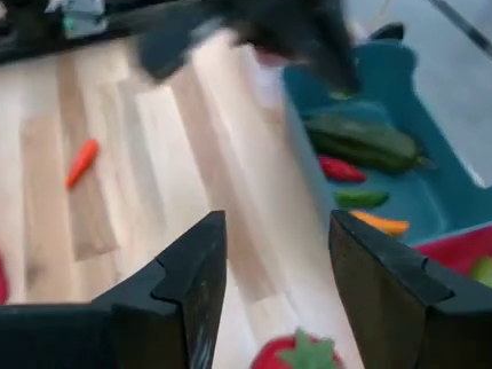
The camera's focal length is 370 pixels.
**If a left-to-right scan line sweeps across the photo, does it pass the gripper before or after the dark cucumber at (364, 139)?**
Before

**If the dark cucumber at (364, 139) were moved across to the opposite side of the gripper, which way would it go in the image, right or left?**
Left

